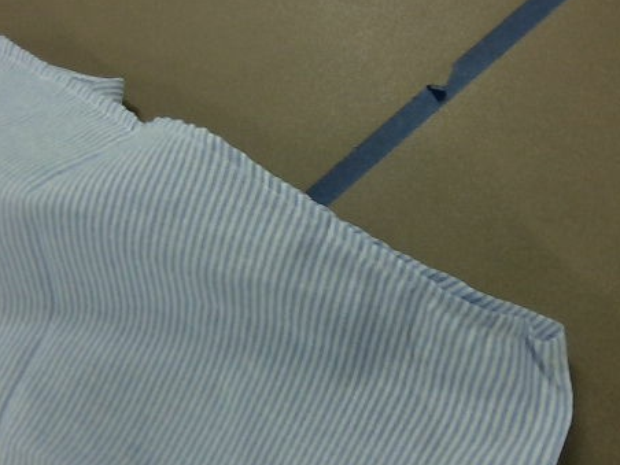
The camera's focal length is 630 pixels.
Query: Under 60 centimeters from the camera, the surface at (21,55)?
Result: Yep.
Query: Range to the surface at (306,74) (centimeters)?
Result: 23.7 centimeters.
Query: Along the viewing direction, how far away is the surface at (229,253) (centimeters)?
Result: 18.0 centimeters.
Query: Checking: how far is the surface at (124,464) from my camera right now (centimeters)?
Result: 19.8 centimeters.
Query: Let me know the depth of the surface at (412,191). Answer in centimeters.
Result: 20.7 centimeters.
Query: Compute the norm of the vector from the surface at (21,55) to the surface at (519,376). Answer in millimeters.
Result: 231 millimeters.
